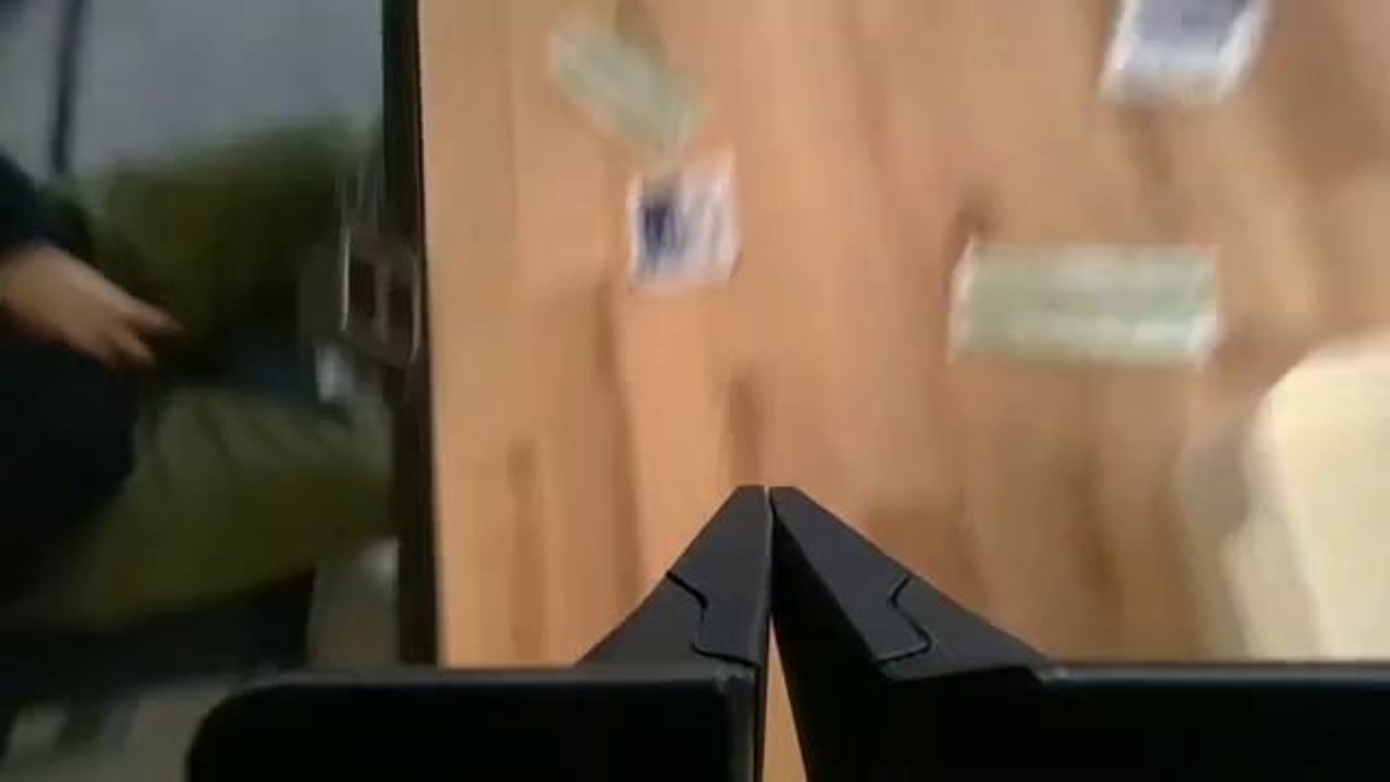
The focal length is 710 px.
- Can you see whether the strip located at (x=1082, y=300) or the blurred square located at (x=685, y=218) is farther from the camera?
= blurred square
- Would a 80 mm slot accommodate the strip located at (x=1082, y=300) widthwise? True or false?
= true
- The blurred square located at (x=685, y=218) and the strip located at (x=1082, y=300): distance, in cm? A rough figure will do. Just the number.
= 17
